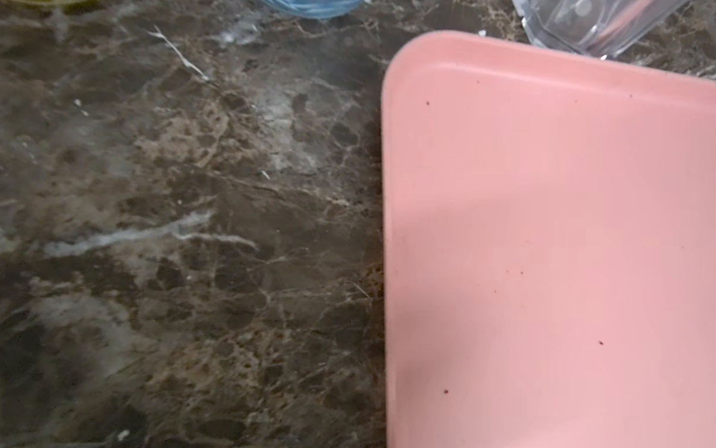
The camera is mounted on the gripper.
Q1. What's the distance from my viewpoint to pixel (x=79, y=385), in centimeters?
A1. Close to 13 centimeters.

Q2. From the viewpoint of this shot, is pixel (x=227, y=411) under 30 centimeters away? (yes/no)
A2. yes

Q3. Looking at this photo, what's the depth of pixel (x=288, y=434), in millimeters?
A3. Estimated at 134 millimeters.

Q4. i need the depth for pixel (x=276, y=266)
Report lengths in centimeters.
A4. Its depth is about 15 centimeters.

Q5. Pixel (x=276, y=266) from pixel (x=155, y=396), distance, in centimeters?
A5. Best guess: 5 centimeters.

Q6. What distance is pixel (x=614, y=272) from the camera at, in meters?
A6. I'd say 0.16 meters.

